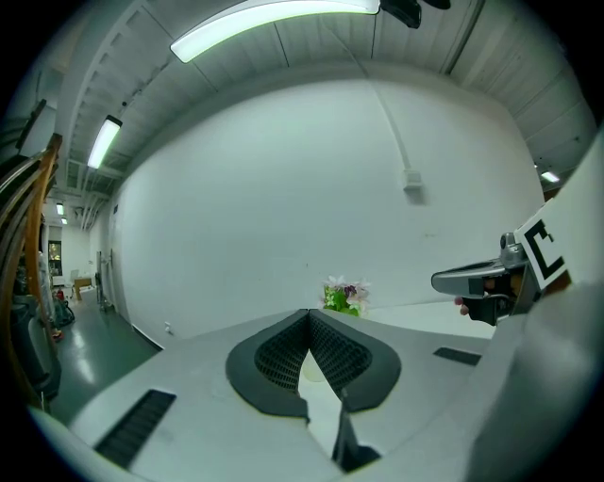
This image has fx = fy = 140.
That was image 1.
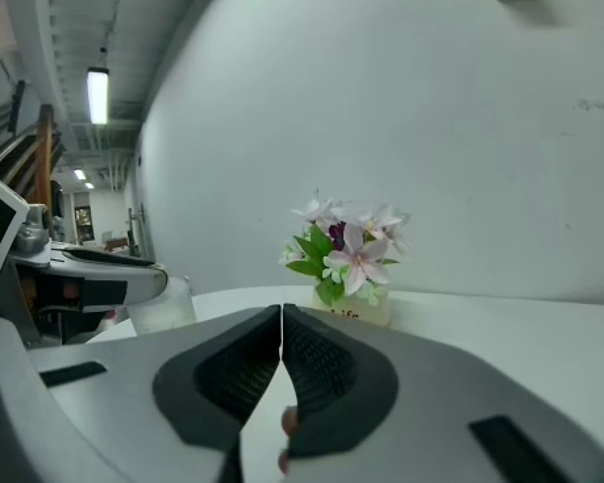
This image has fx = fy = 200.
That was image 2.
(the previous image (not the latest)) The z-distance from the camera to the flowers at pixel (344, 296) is forty centimetres.
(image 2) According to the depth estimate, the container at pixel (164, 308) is fourteen centimetres from the camera.
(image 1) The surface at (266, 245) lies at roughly sixty-six centimetres from the camera.
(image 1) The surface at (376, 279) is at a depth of fifty-six centimetres.
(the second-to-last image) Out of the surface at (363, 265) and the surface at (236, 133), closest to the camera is the surface at (363, 265).
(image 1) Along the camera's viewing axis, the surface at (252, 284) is sixty-six centimetres out.
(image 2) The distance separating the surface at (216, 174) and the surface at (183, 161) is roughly forty-six centimetres.
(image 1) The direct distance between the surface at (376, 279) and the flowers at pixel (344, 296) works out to twenty-four centimetres.
